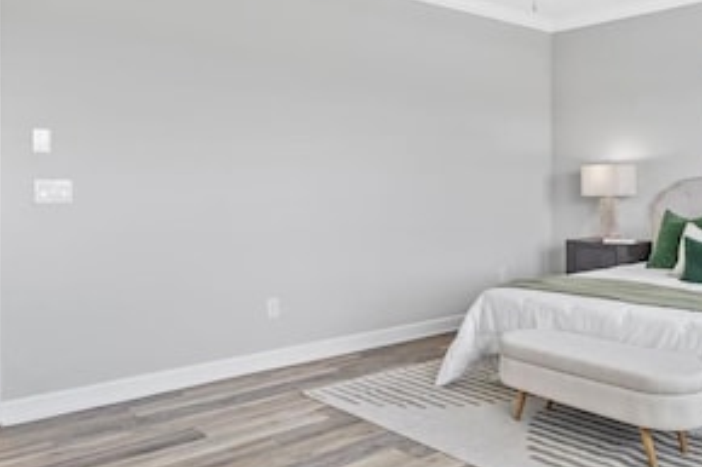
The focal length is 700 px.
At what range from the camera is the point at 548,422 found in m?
3.39

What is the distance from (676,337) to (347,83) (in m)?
2.90

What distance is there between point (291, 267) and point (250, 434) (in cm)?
147

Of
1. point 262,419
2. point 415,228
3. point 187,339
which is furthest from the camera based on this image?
point 415,228

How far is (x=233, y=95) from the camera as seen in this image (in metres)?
4.49

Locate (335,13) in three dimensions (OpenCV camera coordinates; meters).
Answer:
(-0.08, -1.55, 4.89)

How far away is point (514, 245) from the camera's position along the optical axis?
19.9 ft

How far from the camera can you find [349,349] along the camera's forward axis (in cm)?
505

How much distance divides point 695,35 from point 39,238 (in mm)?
4678

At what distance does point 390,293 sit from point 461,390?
4.53 feet

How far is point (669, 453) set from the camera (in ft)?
9.60

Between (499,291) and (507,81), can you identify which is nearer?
(499,291)

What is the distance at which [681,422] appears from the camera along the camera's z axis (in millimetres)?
2687

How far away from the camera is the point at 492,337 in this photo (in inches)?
156

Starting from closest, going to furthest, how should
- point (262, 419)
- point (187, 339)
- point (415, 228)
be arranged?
point (262, 419) < point (187, 339) < point (415, 228)

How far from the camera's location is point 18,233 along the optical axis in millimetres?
3862

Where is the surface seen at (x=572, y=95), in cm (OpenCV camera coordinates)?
(204, -126, 606)

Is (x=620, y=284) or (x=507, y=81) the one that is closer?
(x=620, y=284)

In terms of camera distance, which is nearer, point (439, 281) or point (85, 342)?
point (85, 342)

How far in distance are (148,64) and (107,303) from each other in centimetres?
137

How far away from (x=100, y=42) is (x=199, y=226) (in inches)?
45.7

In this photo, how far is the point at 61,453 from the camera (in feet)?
11.3

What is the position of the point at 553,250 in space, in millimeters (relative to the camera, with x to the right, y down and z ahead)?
(1921, 156, 6330)
